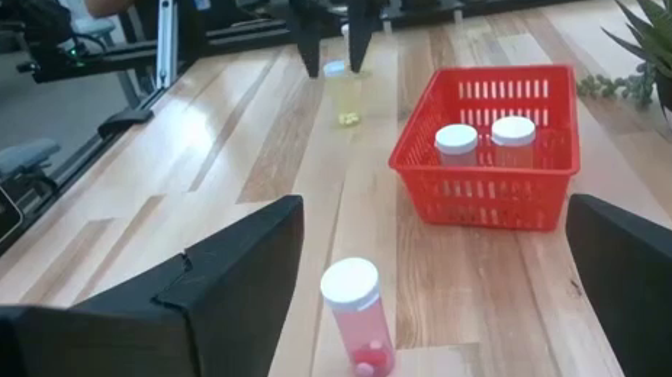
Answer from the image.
### How big is the sideways gap from the hand to the white cap @ <350, 287>, and which way? No need to be exact.
Left by 3 cm

### Which way is the pale translucent pill bottle @ <456, 137> from the fingertips, left or right, and how far? No need to be exact.
Right by 3 cm

### Please report the distance between the lens and the pale translucent pill bottle @ <456, 137>. No need to be exact.
About 29 cm

